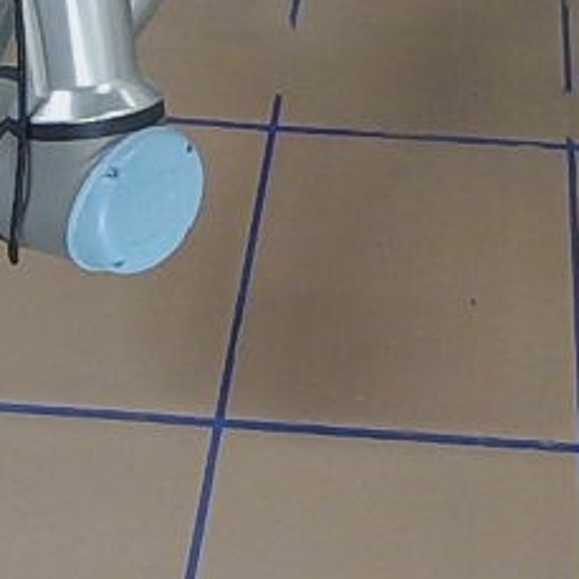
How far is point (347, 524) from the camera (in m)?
0.961
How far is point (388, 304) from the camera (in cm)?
110.4
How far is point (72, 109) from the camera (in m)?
0.673
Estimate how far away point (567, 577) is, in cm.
93.2
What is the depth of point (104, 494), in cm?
98.1
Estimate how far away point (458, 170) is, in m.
1.213
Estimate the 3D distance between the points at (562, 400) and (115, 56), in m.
0.628
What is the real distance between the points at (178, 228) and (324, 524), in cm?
40.2
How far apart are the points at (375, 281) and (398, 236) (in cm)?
6.9
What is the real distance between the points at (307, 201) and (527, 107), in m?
0.328
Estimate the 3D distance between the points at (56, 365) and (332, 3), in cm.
64.1
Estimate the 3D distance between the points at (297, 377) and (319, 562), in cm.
19.9
